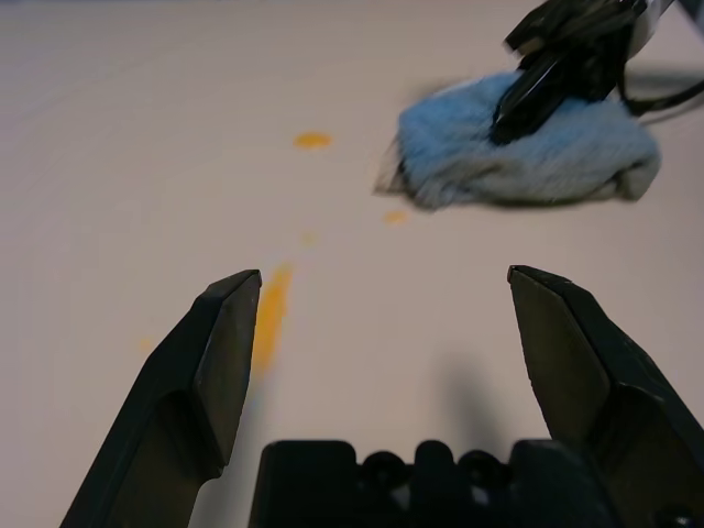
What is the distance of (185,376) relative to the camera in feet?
0.252

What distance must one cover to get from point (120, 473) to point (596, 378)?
8.3 cm

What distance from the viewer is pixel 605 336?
0.088m

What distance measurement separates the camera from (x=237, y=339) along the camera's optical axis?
0.103 metres

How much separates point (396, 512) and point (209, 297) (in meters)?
0.062

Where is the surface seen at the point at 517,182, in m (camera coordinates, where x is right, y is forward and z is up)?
(0.099, 0.259, 0.051)

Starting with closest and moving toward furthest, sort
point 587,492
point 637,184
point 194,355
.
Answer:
point 587,492
point 194,355
point 637,184

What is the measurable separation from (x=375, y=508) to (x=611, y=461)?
0.180ft

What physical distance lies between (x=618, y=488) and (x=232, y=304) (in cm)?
8.7

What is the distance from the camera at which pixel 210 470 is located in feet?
0.289

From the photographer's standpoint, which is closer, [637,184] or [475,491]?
[475,491]

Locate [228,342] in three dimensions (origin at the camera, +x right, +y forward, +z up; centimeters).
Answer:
(-2.8, 9.7, -1.7)

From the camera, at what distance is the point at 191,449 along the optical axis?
0.082 m

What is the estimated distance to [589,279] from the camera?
21.0 cm

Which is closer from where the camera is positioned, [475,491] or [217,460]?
[475,491]

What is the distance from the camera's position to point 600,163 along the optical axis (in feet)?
0.839

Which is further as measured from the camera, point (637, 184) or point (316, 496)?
point (637, 184)

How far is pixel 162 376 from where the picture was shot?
7.7cm

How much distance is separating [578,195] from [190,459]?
259mm

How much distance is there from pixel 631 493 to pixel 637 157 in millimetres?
238

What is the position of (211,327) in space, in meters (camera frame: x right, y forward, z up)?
(-0.029, 0.089, -0.012)

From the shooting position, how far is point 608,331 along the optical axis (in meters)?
0.090

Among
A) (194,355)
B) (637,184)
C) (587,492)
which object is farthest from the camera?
(637,184)
